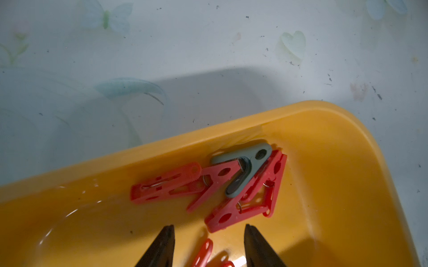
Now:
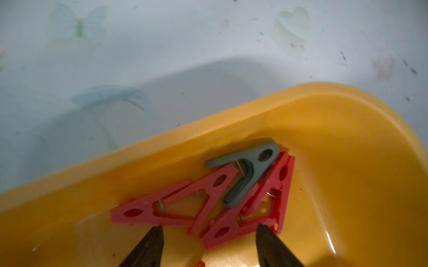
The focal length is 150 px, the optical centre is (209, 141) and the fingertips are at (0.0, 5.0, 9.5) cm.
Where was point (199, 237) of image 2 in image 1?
[205, 221]
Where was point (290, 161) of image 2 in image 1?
[282, 158]
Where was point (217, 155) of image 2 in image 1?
[222, 152]
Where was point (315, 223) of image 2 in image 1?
[299, 212]
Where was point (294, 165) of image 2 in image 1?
[286, 162]
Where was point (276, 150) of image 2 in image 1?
[270, 150]
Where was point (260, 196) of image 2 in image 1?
[259, 187]
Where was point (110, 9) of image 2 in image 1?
[135, 6]
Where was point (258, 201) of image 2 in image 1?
[255, 191]
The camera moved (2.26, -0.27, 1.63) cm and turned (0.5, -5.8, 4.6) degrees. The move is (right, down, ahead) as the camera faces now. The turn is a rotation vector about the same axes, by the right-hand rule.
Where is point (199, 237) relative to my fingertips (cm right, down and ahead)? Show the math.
In image 1: (205, 221)
Lens distortion: small
With the camera's turn undone = (205, 221) rotated by (-0.5, 5.8, -4.6) degrees = (227, 223)
Disparity in x = 227 - 199 = 28 px
Pixels from centre = 227 - 209 = 18 px
Depth = (focal length × move right - pixels from centre × move ahead) / disparity = (150 × 2.26 - 18 × 1.63) / 28 = (339 - 29.34) / 28 = 309.66 / 28 = 11.1 cm
Right of the camera ≈ -0.8 cm
Down from the camera ≈ 6.6 cm
Offset = (right, down, depth) - fingertips = (-0.8, 6.6, 11.1) - (0.0, 5.0, 9.5) = (-0.8, 1.6, 1.6) cm
Between the fingers? no
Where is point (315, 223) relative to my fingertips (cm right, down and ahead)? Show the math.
In image 1: (299, 212)
Lens distortion: small
With the camera's turn undone = (299, 212) rotated by (-0.5, 5.8, -4.6) degrees = (328, 210)
Disparity in x = 328 - 315 = 13 px
Pixels from centre = 328 - 209 = 119 px
Depth = (focal length × move right - pixels from centre × move ahead) / disparity = (150 × 2.26 - 119 × 1.63) / 13 = (339 - 193.97) / 13 = 145.03 / 13 = 11.2 cm
Right of the camera ≈ 7.9 cm
Down from the camera ≈ 5.7 cm
Offset = (right, down, depth) - fingertips = (7.9, 5.7, 11.2) - (0.0, 5.0, 9.5) = (7.9, 0.7, 1.7) cm
Between the fingers? no
